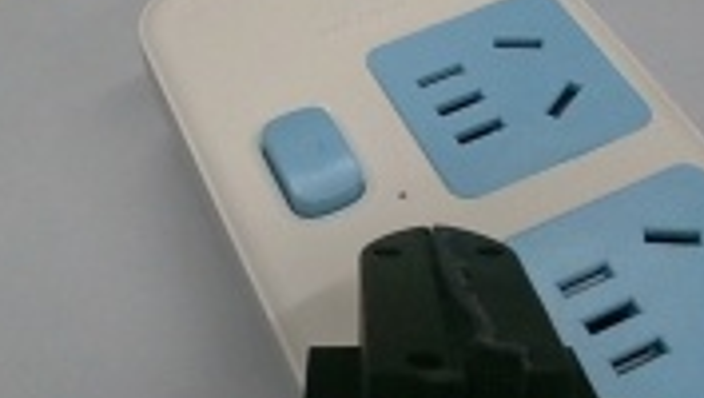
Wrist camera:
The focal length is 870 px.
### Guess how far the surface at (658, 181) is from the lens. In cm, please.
12.5 cm

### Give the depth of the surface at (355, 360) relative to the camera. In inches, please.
3.4 in

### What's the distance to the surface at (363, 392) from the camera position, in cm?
8.0 cm

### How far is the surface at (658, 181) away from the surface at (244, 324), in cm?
7.3 cm

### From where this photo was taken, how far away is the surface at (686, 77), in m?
0.177 m

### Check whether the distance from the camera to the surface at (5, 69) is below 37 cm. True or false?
true

